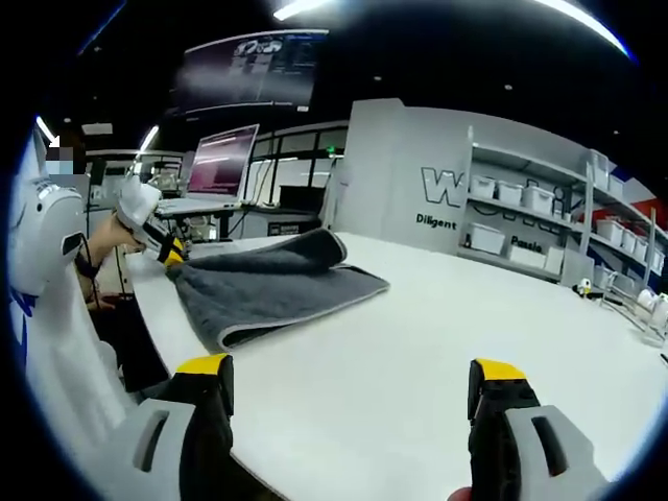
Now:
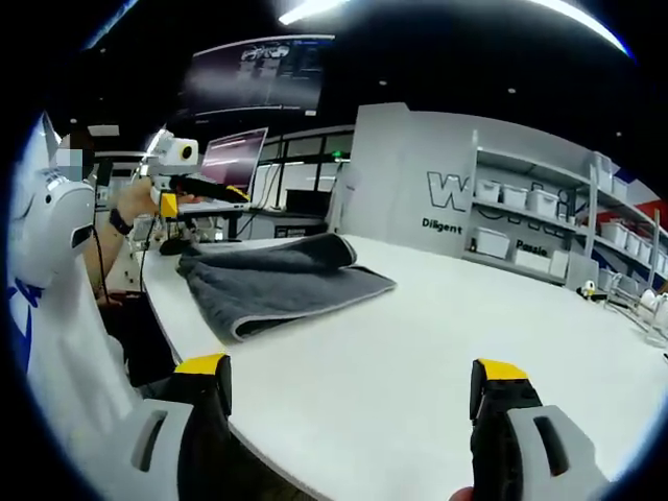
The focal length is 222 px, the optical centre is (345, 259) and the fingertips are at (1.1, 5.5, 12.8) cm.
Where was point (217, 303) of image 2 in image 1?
[204, 311]
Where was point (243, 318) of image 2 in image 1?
[230, 328]
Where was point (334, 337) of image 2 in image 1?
[325, 345]
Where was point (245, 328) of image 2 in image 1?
[233, 337]
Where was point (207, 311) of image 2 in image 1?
[194, 319]
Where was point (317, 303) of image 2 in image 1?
[307, 308]
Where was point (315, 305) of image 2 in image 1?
[305, 311]
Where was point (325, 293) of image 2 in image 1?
[316, 296]
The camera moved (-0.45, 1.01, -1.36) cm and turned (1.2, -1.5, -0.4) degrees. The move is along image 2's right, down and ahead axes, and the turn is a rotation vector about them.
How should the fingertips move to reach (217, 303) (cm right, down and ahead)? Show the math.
Same point in image 1: (204, 311)
Lens distortion: too large to triangulate
Estimated depth ≈ 23.2 cm
Right of the camera ≈ -15.5 cm
Down from the camera ≈ 5.3 cm
From the fingertips = (right, down, depth) − fingertips = (-15.5, 5.3, 23.2) − (1.1, 5.5, 12.8) = (-16.6, -0.2, 10.4) cm
Between the fingers? no
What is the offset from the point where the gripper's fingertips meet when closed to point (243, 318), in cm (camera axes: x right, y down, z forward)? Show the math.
Same point in image 1: (230, 328)
Lens distortion: too large to triangulate
Estimated depth ≈ 20.7 cm
Right of the camera ≈ -10.6 cm
Down from the camera ≈ 6.2 cm
From the fingertips = (right, down, depth) − fingertips = (-10.6, 6.2, 20.7) − (1.1, 5.5, 12.8) = (-11.7, 0.7, 7.9) cm
Between the fingers? no
